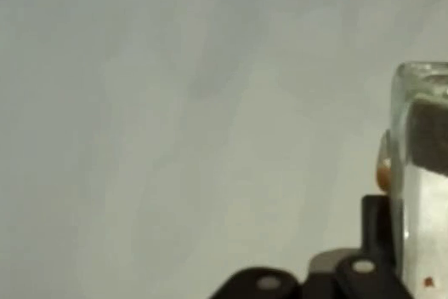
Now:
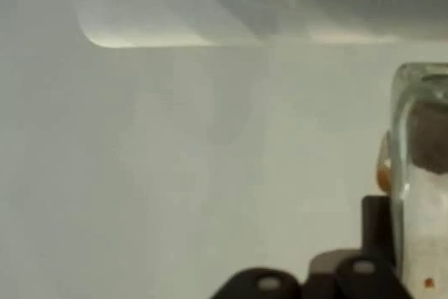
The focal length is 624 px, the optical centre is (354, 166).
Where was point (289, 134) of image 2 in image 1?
[269, 94]
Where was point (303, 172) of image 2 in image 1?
[272, 135]
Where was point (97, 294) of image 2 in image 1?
[34, 195]
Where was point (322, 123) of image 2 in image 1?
[304, 93]
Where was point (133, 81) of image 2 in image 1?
out of view
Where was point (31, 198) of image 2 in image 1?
[0, 80]
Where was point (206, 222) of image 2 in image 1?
[163, 156]
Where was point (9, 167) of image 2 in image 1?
out of view
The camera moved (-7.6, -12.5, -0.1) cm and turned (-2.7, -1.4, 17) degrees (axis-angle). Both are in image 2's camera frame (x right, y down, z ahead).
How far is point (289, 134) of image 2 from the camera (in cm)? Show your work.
Same point in image 1: (269, 94)
Lens distortion: small
Without the rotation = (269, 94) rotated by (2.7, 1.4, -17) degrees = (262, 91)
Parallax in y = 91 − 134 = -43 px
Pixels from centre = 91 − 166 = -75 px
Depth = (focal length × move down − pixels from centre × move ahead) ÷ parallax = (624 × (-12.5) − (-75) × (-0.1)) ÷ (-43) = (-7800 − 7.5) ÷ (-43) = -7807.5 ÷ (-43) = 181.6 cm
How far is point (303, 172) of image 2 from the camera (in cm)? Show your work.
Same point in image 1: (272, 135)
Lens distortion: small
Without the rotation = (272, 135) rotated by (2.7, 1.4, -17) degrees = (277, 129)
Parallax in y = 129 − 172 = -43 px
Pixels from centre = 129 − 166 = -37 px
Depth = (focal length × move down − pixels from centre × move ahead) ÷ parallax = (624 × (-12.5) − (-37) × (-0.1)) ÷ (-43) = (-7800 − 3.7) ÷ (-43) = -7803.7 ÷ (-43) = 181.5 cm
